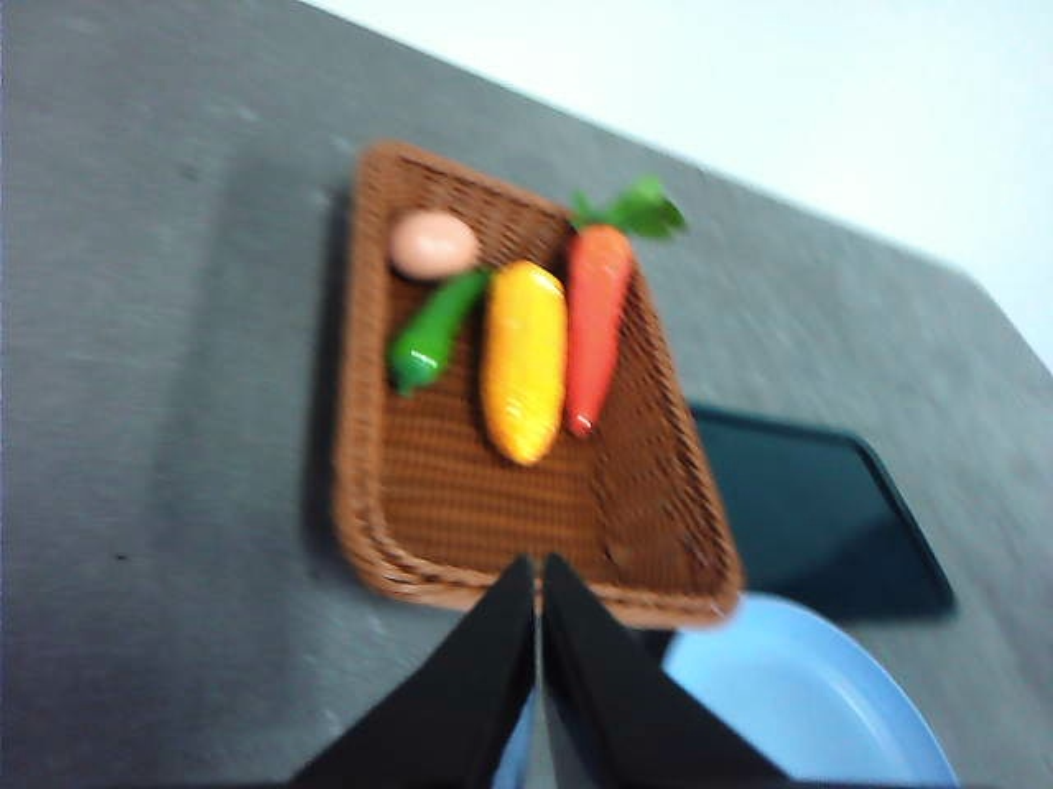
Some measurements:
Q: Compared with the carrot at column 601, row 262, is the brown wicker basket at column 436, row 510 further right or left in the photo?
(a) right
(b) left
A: b
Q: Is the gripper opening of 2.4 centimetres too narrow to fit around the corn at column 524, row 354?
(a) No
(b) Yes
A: b
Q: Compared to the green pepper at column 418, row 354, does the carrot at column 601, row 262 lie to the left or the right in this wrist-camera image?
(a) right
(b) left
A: a
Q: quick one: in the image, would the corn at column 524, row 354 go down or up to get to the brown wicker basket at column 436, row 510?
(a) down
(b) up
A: a
